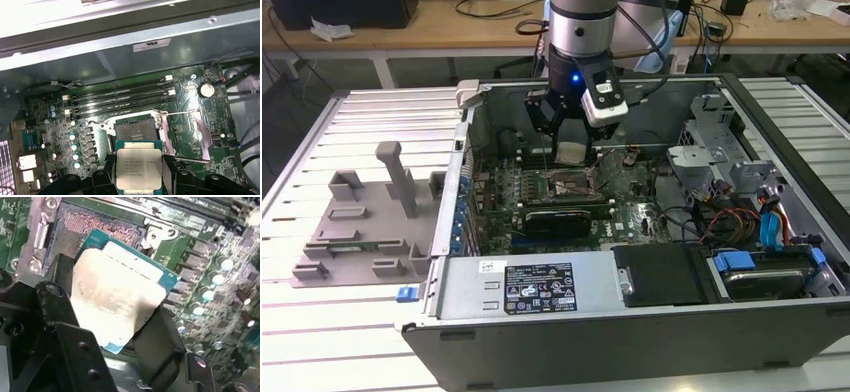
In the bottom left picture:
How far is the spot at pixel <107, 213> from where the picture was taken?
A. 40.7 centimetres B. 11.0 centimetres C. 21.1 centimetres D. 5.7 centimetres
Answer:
C. 21.1 centimetres
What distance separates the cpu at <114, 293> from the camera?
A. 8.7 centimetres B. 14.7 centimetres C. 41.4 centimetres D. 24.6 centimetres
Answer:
B. 14.7 centimetres
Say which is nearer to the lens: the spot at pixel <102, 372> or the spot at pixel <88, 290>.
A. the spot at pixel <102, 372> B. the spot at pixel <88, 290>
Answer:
A. the spot at pixel <102, 372>
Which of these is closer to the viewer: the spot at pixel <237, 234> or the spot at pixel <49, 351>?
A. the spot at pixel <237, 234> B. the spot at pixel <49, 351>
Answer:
B. the spot at pixel <49, 351>
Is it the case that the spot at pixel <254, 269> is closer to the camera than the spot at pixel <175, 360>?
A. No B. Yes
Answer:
A. No
